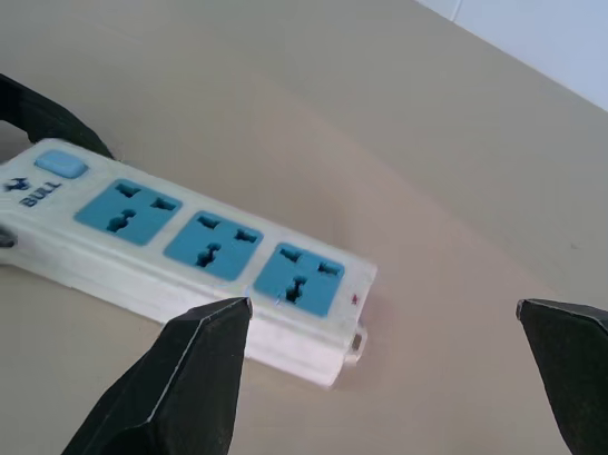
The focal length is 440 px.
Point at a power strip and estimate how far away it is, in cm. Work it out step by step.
Location: (105, 228)
Edge pixels: (157, 321), (205, 197)
Apparent size = sqrt((205 - 157)^2 + (321 - 197)^2) = 133 px
Physical size ≈ 6.5 cm
Distance = focal length * physical size / apparent size = 440 * 6.5 / 133 = 21.5 cm
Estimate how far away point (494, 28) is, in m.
0.561
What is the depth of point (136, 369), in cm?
6.5
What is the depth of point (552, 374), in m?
0.087
